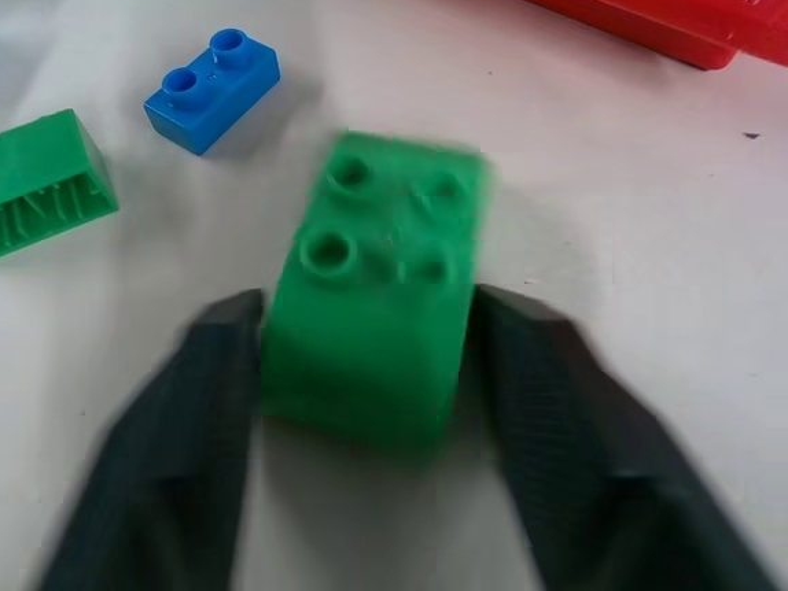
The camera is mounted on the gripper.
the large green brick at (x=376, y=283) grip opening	32 mm
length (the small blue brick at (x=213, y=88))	35 mm
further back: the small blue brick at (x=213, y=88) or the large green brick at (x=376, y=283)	the small blue brick
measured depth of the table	122 mm
